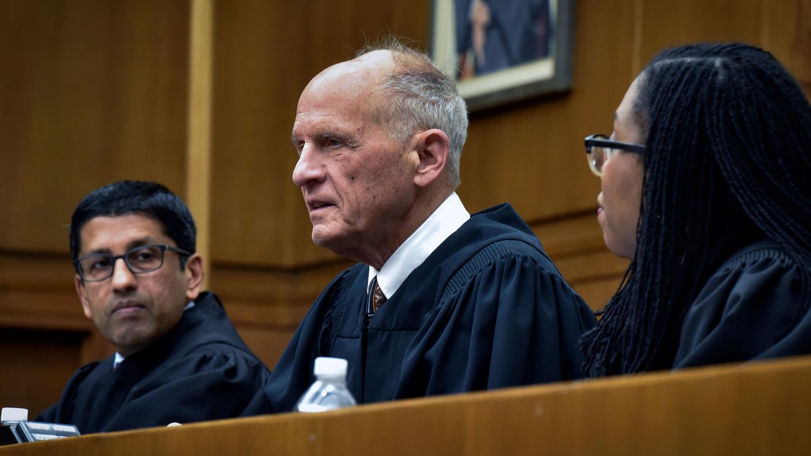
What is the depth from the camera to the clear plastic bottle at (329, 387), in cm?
262.6
